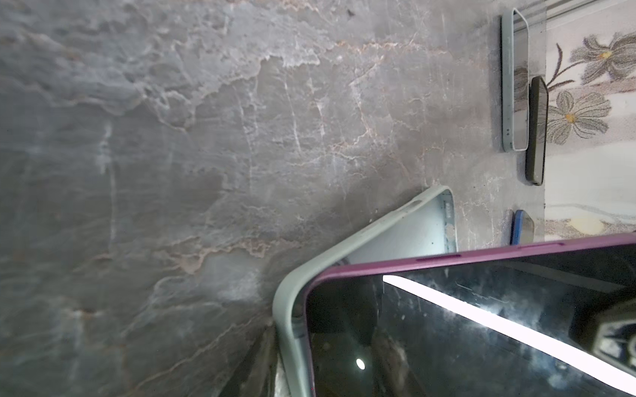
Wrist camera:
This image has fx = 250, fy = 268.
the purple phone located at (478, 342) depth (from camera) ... 10 centimetres.
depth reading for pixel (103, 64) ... 7 centimetres.
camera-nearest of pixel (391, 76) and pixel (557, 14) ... Pixel (391, 76).
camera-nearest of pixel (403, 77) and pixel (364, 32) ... Pixel (364, 32).
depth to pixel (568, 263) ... 10 centimetres.
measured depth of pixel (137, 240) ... 7 centimetres.
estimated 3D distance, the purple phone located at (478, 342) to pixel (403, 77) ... 14 centimetres.
